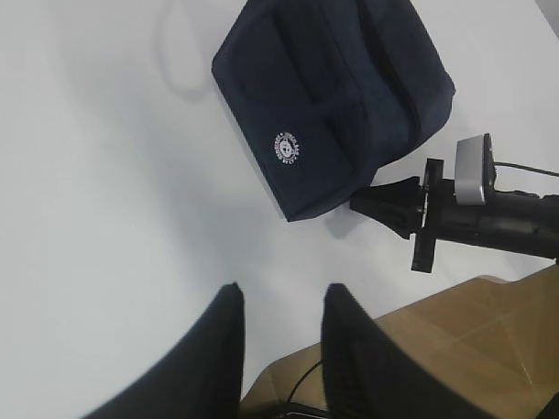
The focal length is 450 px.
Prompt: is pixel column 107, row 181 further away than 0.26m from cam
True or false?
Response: True.

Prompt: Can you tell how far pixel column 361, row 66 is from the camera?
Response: 0.366m.

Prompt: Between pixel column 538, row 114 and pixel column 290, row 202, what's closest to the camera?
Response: Pixel column 290, row 202.

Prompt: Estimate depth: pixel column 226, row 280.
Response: 0.483m.

